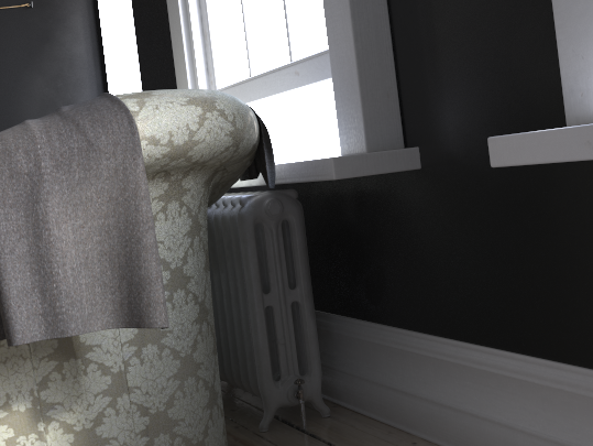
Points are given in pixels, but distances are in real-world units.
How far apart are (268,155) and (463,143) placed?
22.5 inches

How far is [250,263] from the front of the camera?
3.37 meters

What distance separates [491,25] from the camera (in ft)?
8.37

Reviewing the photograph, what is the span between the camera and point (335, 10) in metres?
3.05

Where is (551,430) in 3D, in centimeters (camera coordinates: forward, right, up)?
(253, 65, -53)

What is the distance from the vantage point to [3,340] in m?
2.34

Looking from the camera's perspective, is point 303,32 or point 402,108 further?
point 303,32

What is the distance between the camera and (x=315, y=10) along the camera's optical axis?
3422mm

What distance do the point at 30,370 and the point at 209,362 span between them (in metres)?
0.55

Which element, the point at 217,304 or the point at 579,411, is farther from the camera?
the point at 217,304

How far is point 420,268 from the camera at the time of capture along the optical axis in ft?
10.0

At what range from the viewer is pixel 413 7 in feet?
9.47

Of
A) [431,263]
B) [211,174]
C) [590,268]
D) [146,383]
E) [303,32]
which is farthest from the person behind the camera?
[303,32]

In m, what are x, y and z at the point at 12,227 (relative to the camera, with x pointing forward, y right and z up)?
(2.13, -0.62, -0.01)

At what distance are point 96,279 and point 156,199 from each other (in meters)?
0.35

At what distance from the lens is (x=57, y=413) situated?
2.41 m

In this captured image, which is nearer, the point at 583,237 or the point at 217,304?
the point at 583,237

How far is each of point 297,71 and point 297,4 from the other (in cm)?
24

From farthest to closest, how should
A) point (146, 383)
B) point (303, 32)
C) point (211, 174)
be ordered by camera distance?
point (303, 32)
point (211, 174)
point (146, 383)

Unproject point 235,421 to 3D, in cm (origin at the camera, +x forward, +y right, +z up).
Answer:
(359, -22, -72)

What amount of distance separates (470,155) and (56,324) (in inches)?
48.5

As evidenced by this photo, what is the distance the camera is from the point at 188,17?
4.44m

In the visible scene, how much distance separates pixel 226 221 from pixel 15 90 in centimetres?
334
